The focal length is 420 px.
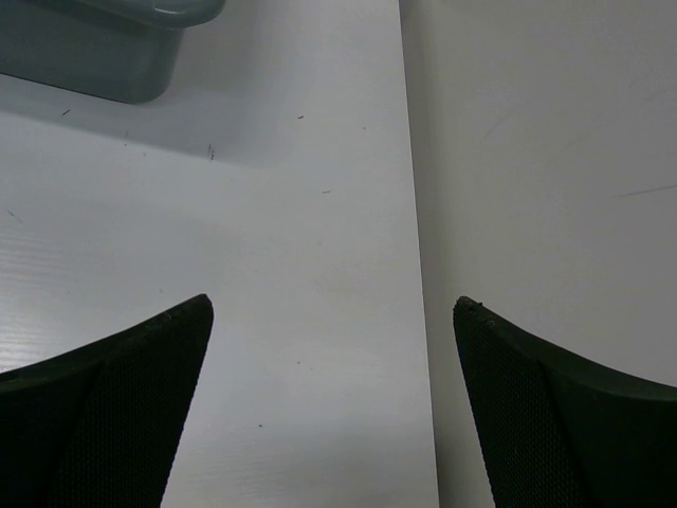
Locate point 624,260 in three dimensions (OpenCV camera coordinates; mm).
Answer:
(199, 7, 296)

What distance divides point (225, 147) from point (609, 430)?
39.0 cm

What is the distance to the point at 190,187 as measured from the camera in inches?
14.49

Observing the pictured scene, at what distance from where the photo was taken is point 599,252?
0.313 m

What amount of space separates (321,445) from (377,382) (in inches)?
3.02

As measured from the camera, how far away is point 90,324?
0.302 m

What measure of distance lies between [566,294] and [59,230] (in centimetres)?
39.9

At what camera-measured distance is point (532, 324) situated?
0.357 m

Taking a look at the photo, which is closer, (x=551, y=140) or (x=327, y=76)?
(x=551, y=140)

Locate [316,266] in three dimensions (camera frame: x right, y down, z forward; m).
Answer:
(-0.030, 0.015, 0.401)

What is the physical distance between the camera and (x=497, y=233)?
407mm

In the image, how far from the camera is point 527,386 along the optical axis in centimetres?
8.8

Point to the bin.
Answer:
[106,42]

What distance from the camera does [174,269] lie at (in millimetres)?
341

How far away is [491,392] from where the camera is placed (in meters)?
0.110

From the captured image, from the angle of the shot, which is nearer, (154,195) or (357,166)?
(154,195)

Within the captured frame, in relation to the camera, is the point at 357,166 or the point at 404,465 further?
the point at 357,166

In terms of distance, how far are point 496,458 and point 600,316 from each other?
0.249 meters
